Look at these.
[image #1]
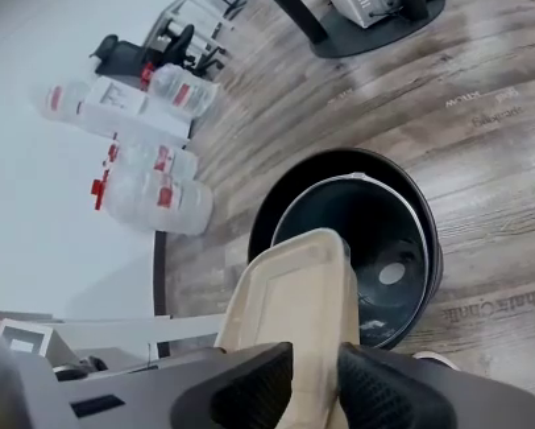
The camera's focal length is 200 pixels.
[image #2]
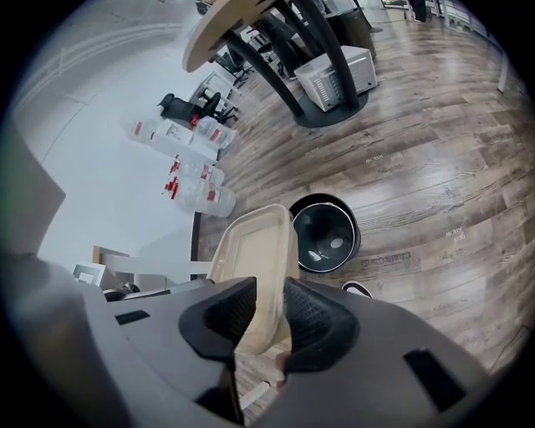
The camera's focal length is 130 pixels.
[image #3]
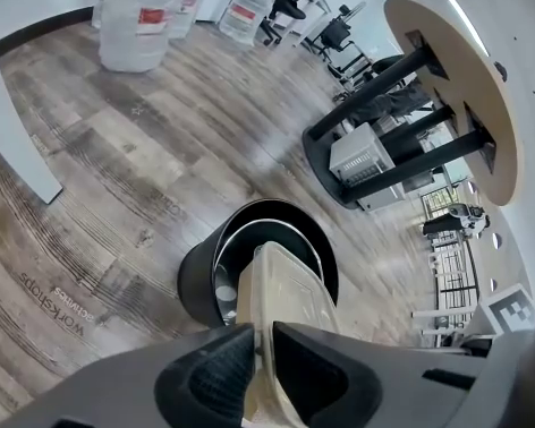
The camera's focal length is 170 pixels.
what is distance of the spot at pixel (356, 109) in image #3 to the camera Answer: It's about 80.8 centimetres away.
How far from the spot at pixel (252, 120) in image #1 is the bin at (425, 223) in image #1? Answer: My estimate is 96.2 centimetres.
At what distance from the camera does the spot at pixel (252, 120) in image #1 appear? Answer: The camera is 95.7 centimetres from the spot at pixel (252, 120) in image #1.
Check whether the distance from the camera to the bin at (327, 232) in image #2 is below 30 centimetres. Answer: no
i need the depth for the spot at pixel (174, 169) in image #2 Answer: 108.7 centimetres from the camera.
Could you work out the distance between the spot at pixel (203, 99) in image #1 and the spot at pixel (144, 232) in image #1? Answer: Close to 110.9 centimetres.
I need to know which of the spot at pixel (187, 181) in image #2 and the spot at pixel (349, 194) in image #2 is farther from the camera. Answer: Probably the spot at pixel (187, 181) in image #2.
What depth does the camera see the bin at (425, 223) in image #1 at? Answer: Close to 13.4 centimetres.
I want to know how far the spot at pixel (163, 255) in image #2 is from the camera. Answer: Close to 115.4 centimetres.
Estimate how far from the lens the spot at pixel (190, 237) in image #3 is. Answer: That's 42.1 centimetres.
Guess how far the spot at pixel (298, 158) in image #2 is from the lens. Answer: 76.6 centimetres or so.
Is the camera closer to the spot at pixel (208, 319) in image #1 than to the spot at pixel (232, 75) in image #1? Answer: yes
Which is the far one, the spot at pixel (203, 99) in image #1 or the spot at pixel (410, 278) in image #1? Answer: The spot at pixel (203, 99) in image #1, by depth.
